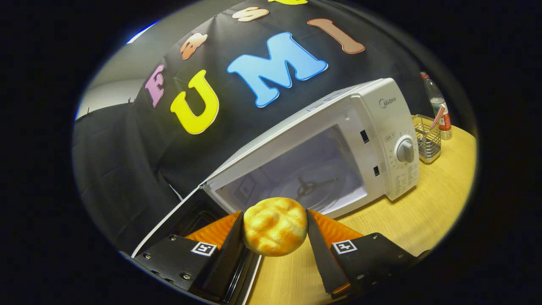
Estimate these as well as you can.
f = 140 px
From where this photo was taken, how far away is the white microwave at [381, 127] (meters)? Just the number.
0.136
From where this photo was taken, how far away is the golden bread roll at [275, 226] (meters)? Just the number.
0.109
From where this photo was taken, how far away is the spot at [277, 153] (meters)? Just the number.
0.199
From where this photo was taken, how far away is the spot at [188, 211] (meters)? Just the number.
0.184
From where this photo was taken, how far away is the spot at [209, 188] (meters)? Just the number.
0.249
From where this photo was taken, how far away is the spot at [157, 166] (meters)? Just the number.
0.709
